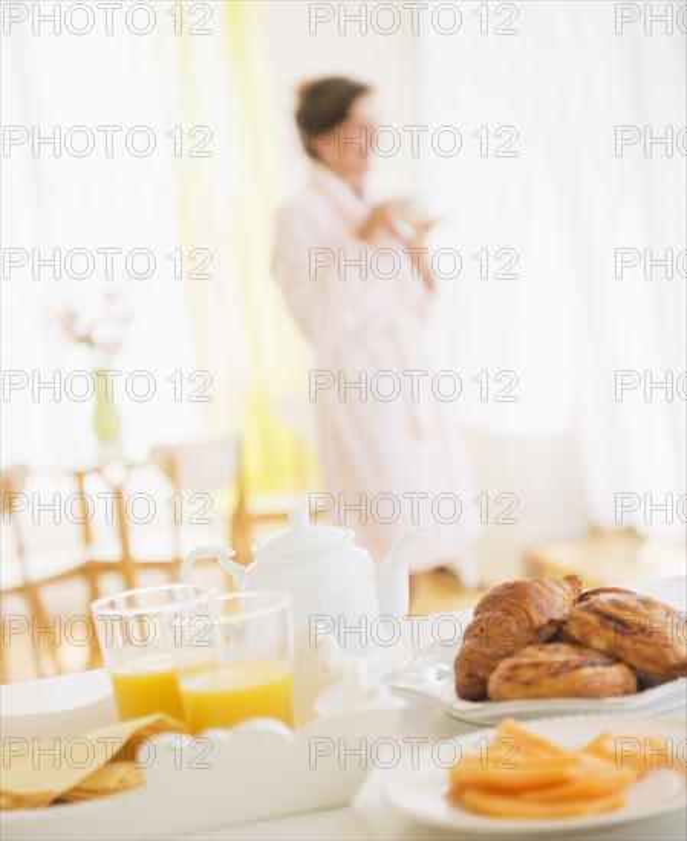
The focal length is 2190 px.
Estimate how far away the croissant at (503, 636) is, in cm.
141.7
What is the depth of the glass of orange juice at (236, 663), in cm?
133.3
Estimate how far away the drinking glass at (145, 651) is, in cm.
138.0
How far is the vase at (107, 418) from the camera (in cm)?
473.0
